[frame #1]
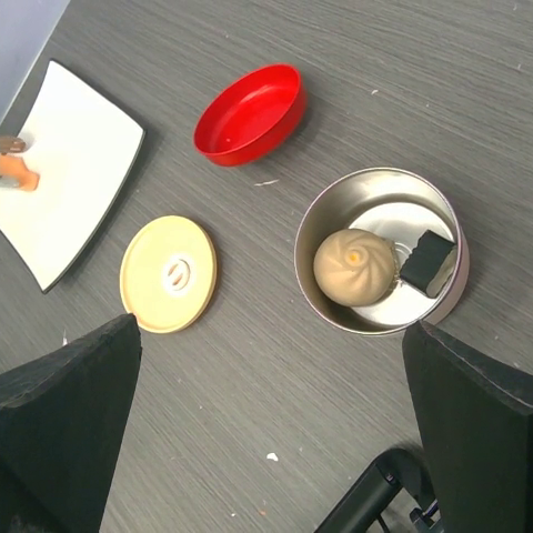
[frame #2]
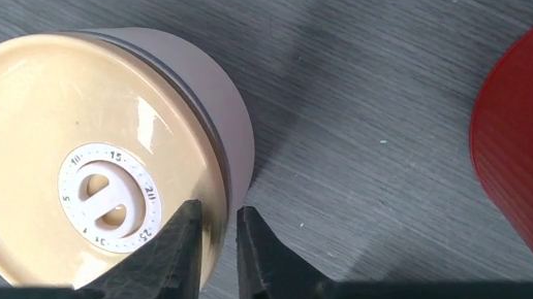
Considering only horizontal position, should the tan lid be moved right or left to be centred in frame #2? right
